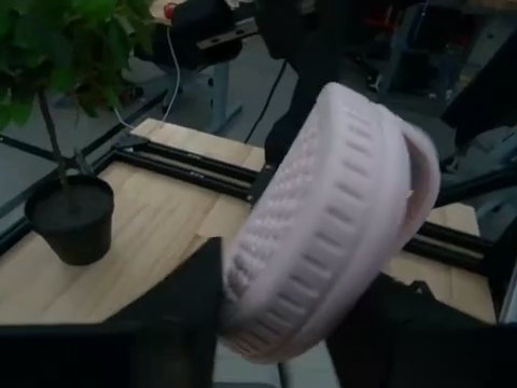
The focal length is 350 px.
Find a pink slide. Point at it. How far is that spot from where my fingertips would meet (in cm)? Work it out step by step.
Where the fingertips would meet: at (267, 258), depth: about 11.0 cm
Pink slide: at (334, 221), depth: about 6.6 cm
Ahead = object depth - fingertip depth = 6.6 - 11.0 = -4.4 cm
Right of the fingertips: about 0.9 cm
Down from the fingertips: about -1.4 cm
Straight-line distance = sqrt(ahead^2 + right^2 + down^2) = sqrt((-4.4)^2 + 0.9^2 + (-1.4)^2) = 4.7 cm
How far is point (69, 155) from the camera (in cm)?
235.2
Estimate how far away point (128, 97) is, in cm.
303.4
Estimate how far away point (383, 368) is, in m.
0.06
